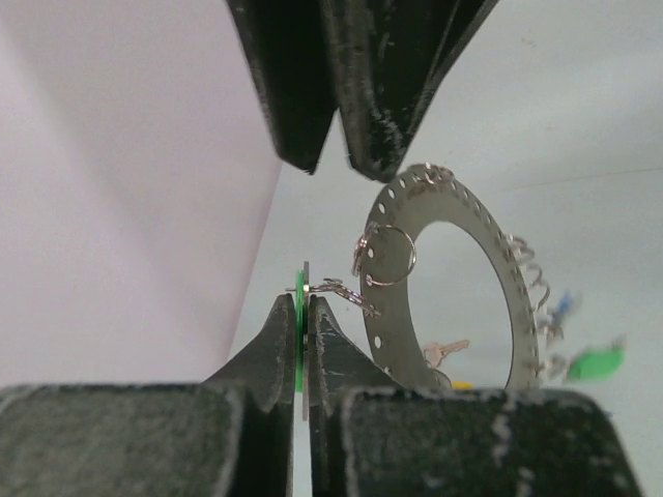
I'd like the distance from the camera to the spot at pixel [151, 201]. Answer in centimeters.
64.9 cm

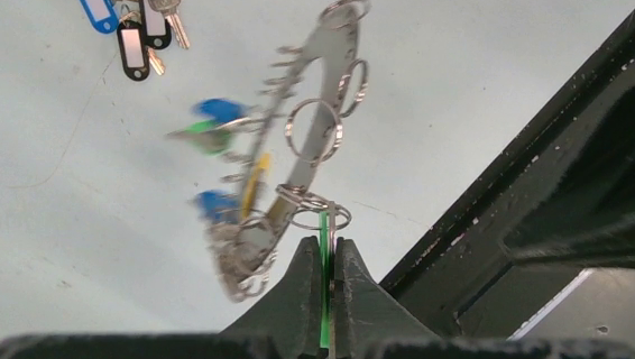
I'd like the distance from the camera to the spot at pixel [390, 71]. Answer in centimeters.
40.4 cm

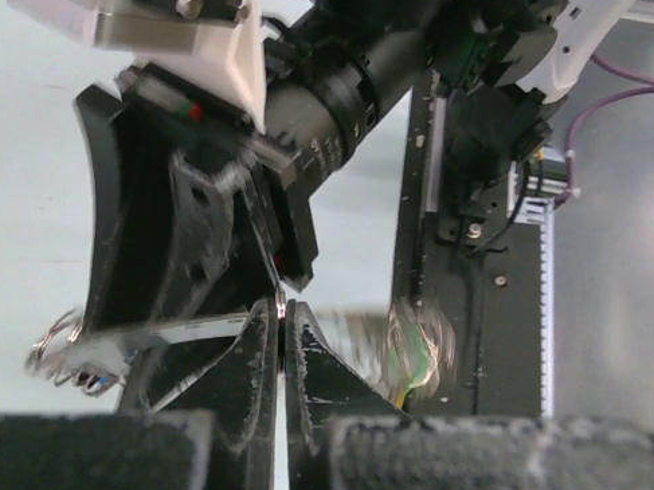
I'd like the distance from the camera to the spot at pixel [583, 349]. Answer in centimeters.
55.2 cm

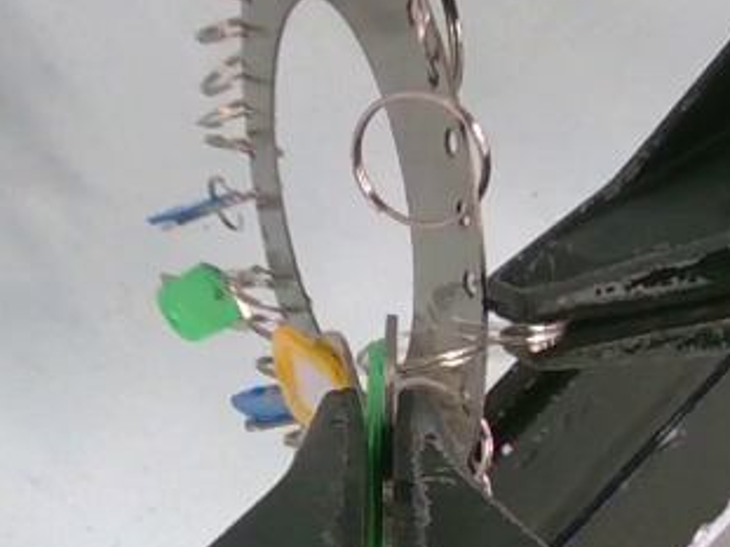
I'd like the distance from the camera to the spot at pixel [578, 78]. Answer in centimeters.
46.1 cm

